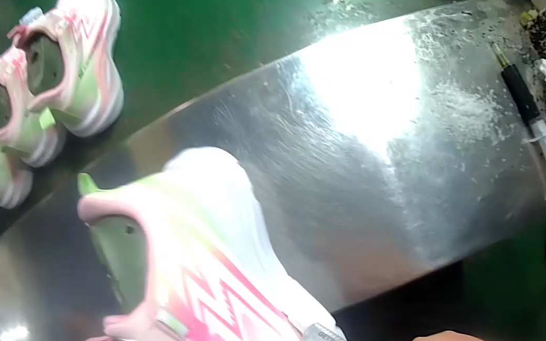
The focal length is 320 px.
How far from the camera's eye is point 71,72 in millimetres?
275

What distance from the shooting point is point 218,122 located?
11.63 inches

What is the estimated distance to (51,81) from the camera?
25.7 centimetres

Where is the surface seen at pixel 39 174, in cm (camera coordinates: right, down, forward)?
(-31.6, -0.9, 35.5)

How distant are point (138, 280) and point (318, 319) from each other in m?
0.122

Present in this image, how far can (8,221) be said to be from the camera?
0.355 meters

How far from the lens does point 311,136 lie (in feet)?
0.921

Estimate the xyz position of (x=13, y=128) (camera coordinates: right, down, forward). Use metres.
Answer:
(-0.293, -0.064, 0.277)

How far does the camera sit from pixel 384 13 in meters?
0.307

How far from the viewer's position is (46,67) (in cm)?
25.2

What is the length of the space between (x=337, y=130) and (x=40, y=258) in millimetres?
393

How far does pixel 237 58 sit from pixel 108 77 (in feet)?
0.479

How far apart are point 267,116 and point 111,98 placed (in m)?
0.183

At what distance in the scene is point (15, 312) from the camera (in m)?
0.326

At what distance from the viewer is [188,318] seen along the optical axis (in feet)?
0.538

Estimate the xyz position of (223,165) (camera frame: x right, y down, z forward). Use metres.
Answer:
(-0.036, -0.004, 0.235)
